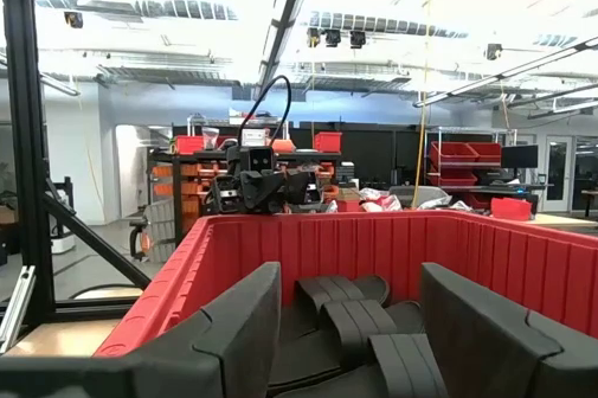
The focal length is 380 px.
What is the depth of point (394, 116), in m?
5.391
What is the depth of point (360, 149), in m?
4.840
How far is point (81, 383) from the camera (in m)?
0.034
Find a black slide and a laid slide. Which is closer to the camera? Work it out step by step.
Black slide: at (393, 391), depth ≈ 33.7 cm
Laid slide: at (325, 353), depth ≈ 45.1 cm
Depths: 33.7 < 45.1
Closer to the camera: black slide
